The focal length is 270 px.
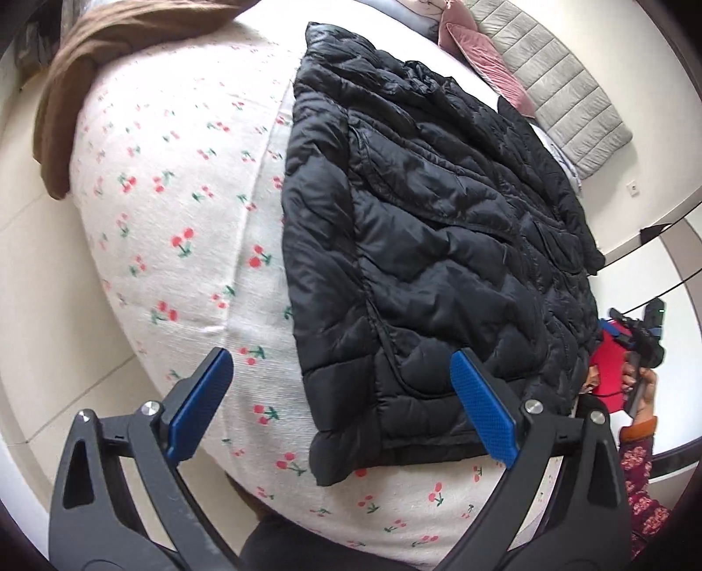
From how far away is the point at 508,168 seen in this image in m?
0.364

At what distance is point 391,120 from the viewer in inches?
9.45

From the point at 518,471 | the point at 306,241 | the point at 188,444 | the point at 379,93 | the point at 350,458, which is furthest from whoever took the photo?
the point at 379,93

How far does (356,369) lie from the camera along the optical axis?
123 mm

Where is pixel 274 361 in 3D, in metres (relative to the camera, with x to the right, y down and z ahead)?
(-0.030, 0.036, 0.114)

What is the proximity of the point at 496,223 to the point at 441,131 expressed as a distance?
0.482 ft

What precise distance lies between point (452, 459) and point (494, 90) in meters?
1.559

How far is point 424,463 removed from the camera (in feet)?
0.408

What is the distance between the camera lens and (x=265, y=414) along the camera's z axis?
101mm

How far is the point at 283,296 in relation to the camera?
0.132 metres

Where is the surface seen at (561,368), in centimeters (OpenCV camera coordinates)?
(24.3, 9.6, 20.9)

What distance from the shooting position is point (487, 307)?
170mm

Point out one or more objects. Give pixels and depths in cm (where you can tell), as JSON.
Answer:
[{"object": "black quilted puffer jacket", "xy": [438, 245], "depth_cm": 18.2}, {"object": "cherry-print bed sheet", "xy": [175, 211], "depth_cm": 11.8}, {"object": "grey headboard", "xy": [561, 101]}, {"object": "brown cushion", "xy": [88, 79]}]

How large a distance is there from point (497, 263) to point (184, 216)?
23.1 cm

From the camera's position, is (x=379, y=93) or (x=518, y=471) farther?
(x=379, y=93)

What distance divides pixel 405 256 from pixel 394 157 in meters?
0.094

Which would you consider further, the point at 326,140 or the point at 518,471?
the point at 326,140

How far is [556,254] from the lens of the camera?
1.037 ft
